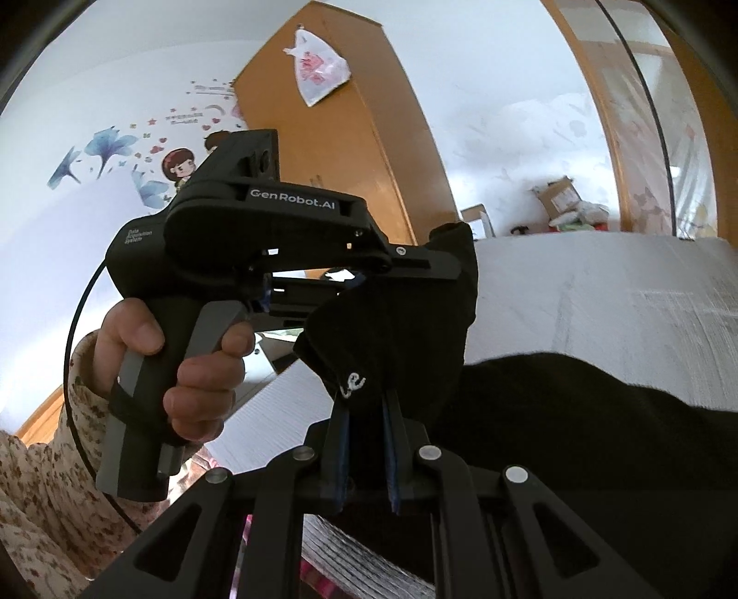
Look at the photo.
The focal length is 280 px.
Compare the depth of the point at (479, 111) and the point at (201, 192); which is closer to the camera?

I'd say the point at (201, 192).

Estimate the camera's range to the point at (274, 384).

Estimated at 16.3 inches.

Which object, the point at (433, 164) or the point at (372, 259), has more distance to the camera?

The point at (433, 164), I'd say.

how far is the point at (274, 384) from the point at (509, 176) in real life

~58.3 inches

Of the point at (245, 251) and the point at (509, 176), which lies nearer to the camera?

The point at (245, 251) is the nearer one.

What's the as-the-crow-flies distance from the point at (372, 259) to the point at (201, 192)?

The distance is about 3.3 inches.

